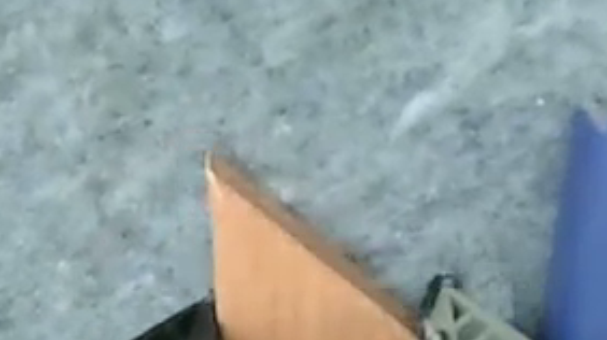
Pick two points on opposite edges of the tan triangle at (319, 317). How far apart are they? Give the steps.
True size ≈ 2.4 cm
Endpoints: (221, 326), (414, 310)
Size in pixels = √((414 − 221)² + (326 − 310)²) = 194 px
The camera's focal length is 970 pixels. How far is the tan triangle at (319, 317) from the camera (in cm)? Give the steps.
Depth = focal length × true size ÷ size in pixels = 970 × 2.4 ÷ 194 = 12.0 cm
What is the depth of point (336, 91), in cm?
10.9
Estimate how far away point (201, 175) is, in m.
0.113
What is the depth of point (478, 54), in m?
0.107
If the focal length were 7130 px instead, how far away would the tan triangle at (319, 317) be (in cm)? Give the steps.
Depth = focal length × true size ÷ size in pixels = 7130 × 2.4 ÷ 194 = 88.2 cm
